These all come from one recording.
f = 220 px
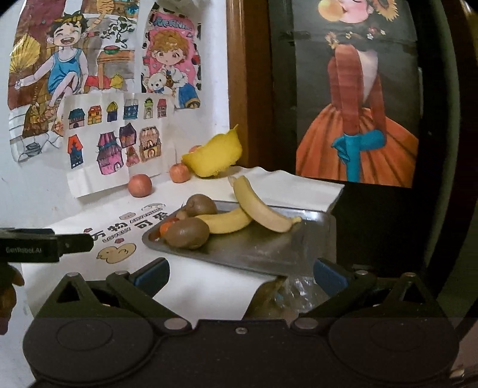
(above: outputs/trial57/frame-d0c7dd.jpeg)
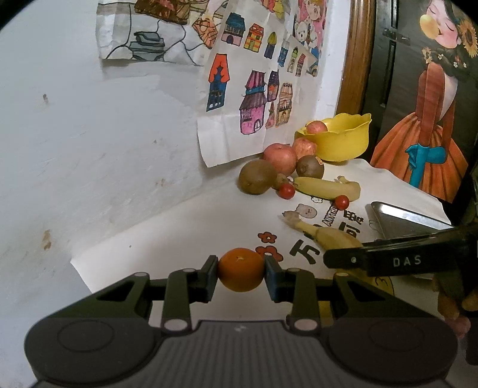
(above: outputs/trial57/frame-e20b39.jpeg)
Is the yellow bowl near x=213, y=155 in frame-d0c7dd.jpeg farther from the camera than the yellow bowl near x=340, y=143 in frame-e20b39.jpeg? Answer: yes
